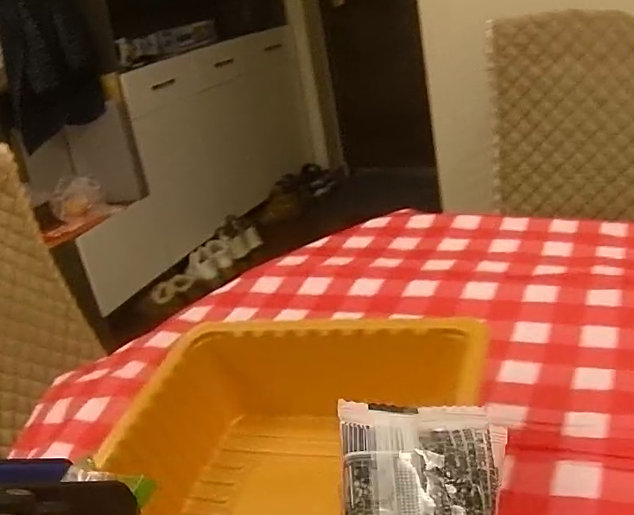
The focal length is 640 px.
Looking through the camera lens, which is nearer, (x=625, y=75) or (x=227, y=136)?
(x=625, y=75)

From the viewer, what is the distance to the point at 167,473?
385 millimetres

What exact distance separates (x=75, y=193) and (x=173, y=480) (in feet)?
7.065

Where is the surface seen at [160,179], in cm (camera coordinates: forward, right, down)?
(248.3, -61.6, -31.9)

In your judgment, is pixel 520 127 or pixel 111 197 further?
pixel 111 197

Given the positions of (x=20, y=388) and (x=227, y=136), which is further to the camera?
(x=227, y=136)

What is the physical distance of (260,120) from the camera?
302.4cm

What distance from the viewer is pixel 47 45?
2071 millimetres

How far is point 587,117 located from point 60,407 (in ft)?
3.381

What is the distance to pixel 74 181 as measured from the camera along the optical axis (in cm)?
235.2

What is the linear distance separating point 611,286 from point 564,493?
252 millimetres

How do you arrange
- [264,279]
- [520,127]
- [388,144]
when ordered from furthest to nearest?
[388,144], [520,127], [264,279]

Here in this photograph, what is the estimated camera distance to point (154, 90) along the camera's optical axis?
2.420m

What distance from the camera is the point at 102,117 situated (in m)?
2.308

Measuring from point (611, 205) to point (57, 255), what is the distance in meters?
1.788

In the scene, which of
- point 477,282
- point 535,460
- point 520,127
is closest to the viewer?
point 535,460

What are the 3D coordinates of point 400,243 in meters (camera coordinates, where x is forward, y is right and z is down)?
(0.692, 0.089, -0.016)

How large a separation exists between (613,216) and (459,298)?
2.525 feet

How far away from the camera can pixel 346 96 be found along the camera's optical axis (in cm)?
339.8

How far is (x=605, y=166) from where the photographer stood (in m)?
1.149

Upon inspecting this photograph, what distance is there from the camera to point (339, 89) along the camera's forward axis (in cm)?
339.8

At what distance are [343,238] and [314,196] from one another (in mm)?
2477

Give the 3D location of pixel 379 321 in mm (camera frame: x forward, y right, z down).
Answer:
(417, 41, 42)
